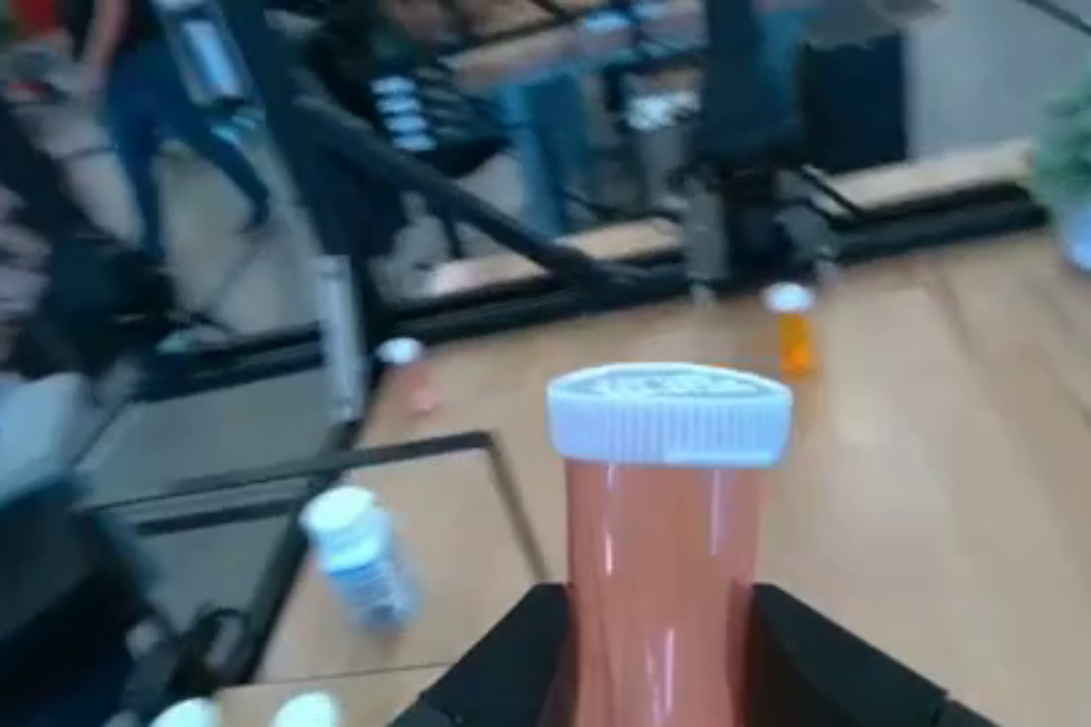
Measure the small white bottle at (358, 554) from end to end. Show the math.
Physical span ≈ 9.3 cm
Edges: (333, 488), (387, 628)
Apparent span = √((387 − 333)² + (628 − 488)²) = 150 px
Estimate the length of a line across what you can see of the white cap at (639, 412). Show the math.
Physical span ≈ 2.6 cm
Edges: (547, 408), (790, 420)
Apparent span = √((790 − 547)² + (420 − 408)²) = 243 px
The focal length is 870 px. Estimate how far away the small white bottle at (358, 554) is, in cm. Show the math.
Distance from the camera = focal length × physical span ÷ apparent span = 870 × 9.3 ÷ 150 = 53.9 cm
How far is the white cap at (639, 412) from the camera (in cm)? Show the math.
Distance from the camera = focal length × physical span ÷ apparent span = 870 × 2.6 ÷ 243 = 9.3 cm
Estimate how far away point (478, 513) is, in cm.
61.0
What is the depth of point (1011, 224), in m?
0.72
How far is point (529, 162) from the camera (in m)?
2.22
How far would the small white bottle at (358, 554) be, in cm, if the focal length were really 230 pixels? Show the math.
Distance from the camera = focal length × physical span ÷ apparent span = 230 × 9.3 ÷ 150 = 14.3 cm
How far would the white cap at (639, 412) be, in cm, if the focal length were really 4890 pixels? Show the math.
Distance from the camera = focal length × physical span ÷ apparent span = 4890 × 2.6 ÷ 243 = 52.3 cm
